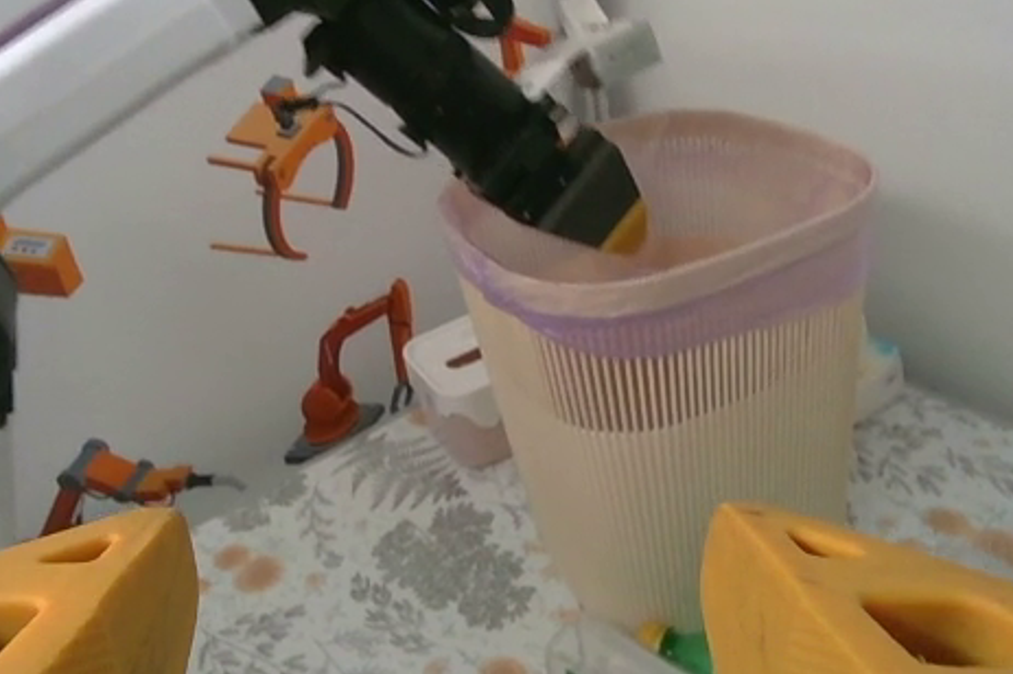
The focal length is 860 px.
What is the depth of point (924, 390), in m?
0.768
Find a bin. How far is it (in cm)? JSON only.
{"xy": [705, 368], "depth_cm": 48.0}
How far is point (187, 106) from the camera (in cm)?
78.4
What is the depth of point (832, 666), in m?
0.065
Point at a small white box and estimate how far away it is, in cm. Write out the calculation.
Position in the image: (464, 379)
Edges: (433, 329), (474, 467)
Apparent size = sqrt((474 - 433)**2 + (467 - 329)**2) = 144 px
Real size ~ 14.3 cm
Distance from the camera = focal length * real size / apparent size = 860 * 14.3 / 144 = 85.4 cm
